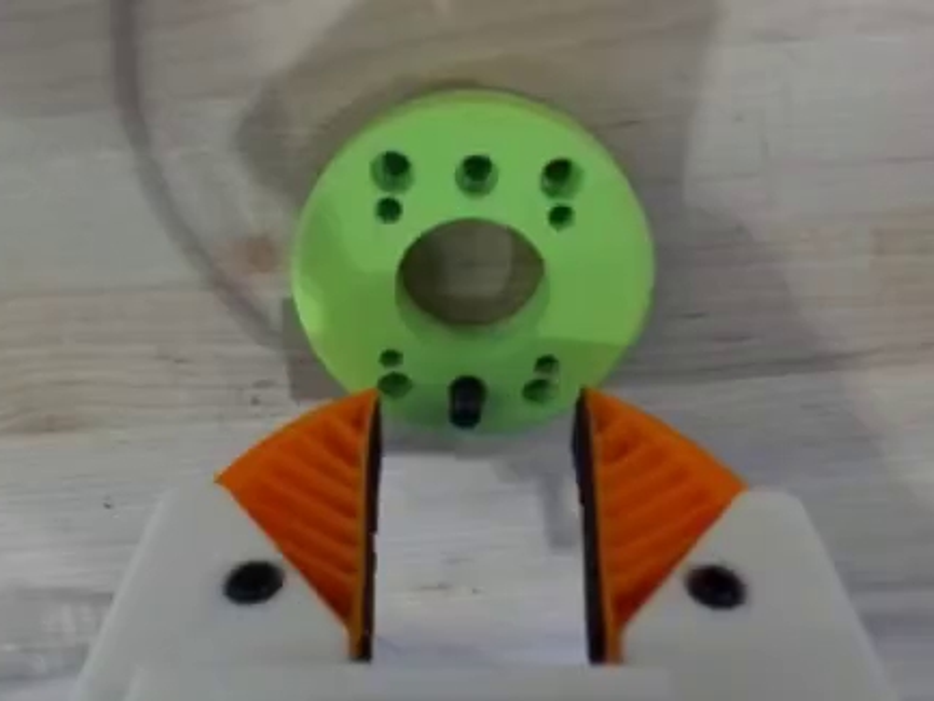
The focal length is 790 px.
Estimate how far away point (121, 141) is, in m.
0.198
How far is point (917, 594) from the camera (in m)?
0.270
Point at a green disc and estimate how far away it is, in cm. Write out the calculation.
Pixel: (467, 158)
Endpoints: (347, 388), (594, 141)
Span in pixels = sqrt((594 - 347)^2 + (388 - 141)^2) = 349 px
Actual span: about 8.8 cm
Depth = focal length * actual span / span in pixels = 790 * 8.8 / 349 = 19.9 cm
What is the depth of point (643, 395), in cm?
23.2
